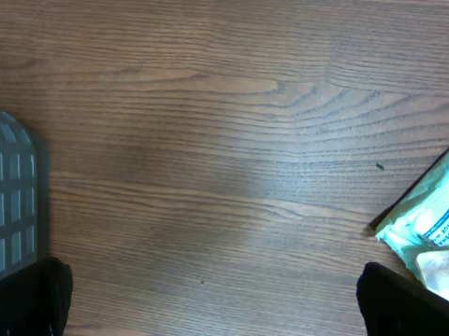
the crinkly green-and-blue plastic packet lateral offset from jaws:
right by 21.3 cm
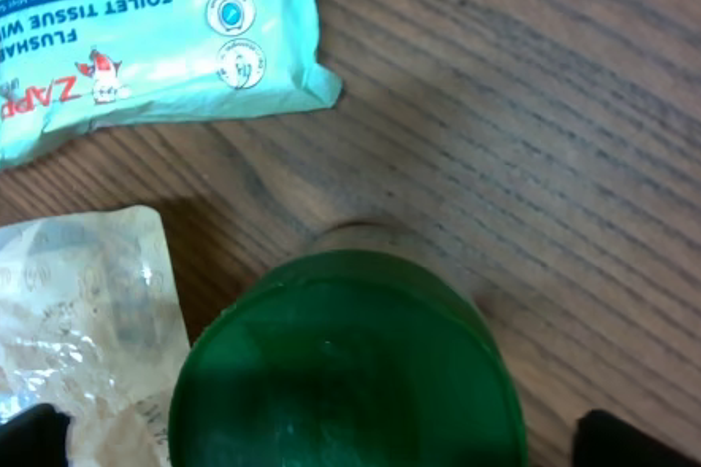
the crinkly green-and-blue plastic packet lateral offset from jaws:
left by 6.4 cm
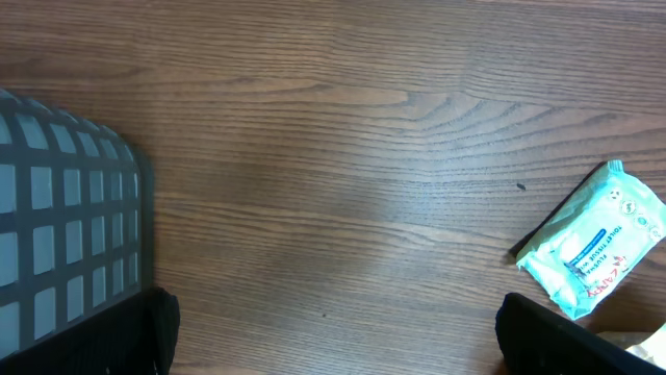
the grey grid basket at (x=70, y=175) lateral offset from jaws:
left by 16.7 cm
